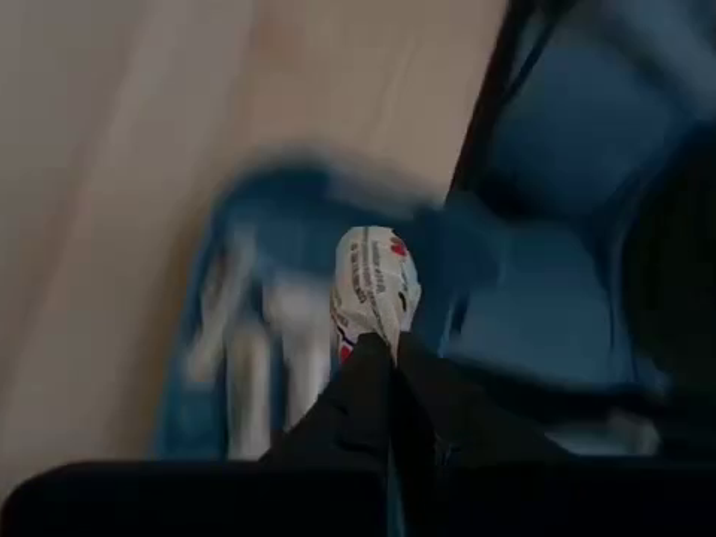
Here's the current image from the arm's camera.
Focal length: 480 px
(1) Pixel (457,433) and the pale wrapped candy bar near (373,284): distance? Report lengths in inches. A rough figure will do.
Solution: 2 inches
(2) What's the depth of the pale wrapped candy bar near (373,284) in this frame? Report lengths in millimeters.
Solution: 113 millimeters
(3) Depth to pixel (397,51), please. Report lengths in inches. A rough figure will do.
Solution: 11 inches
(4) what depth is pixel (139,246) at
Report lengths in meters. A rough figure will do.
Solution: 0.22 meters
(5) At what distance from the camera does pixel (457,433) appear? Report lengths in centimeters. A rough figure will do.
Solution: 6 centimeters
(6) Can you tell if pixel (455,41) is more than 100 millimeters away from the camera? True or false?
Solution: true
